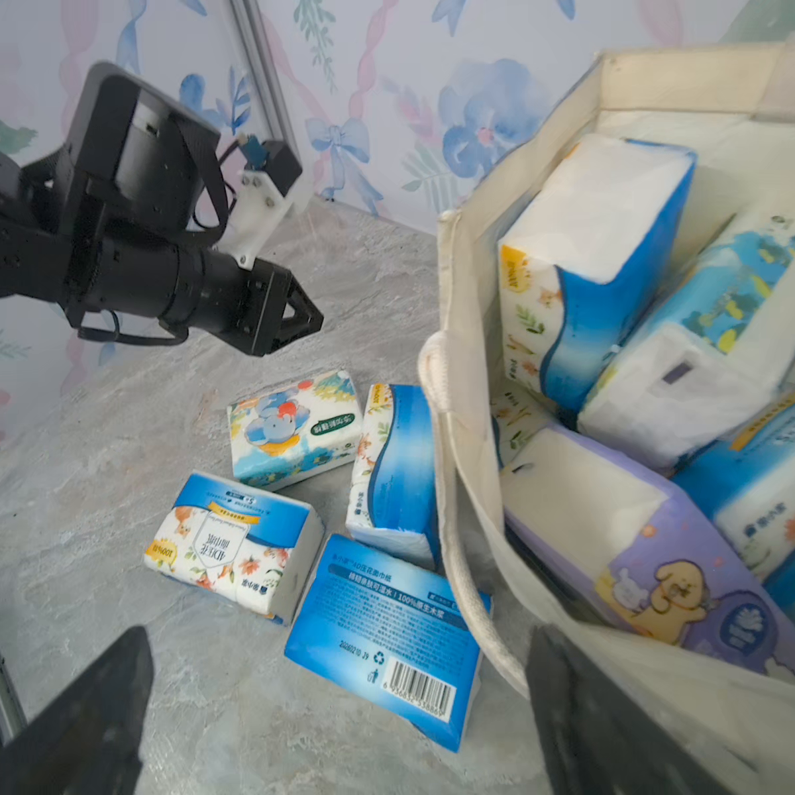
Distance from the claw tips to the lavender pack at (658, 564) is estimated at 15.0 centimetres.
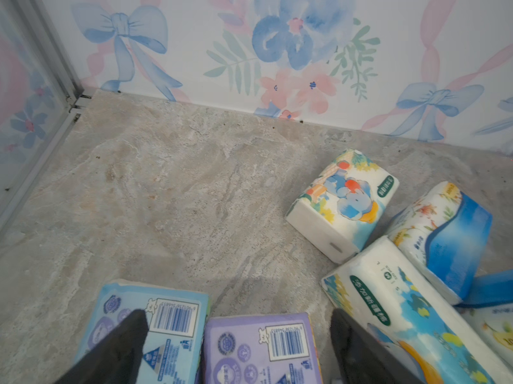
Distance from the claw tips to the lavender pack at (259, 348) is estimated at 11.3 centimetres.
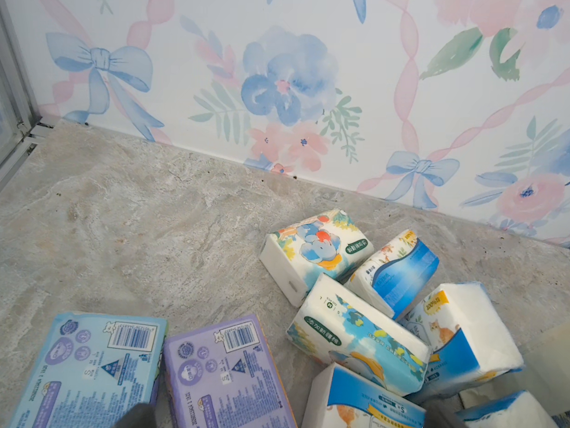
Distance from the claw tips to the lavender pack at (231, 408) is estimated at 21.2 centimetres.
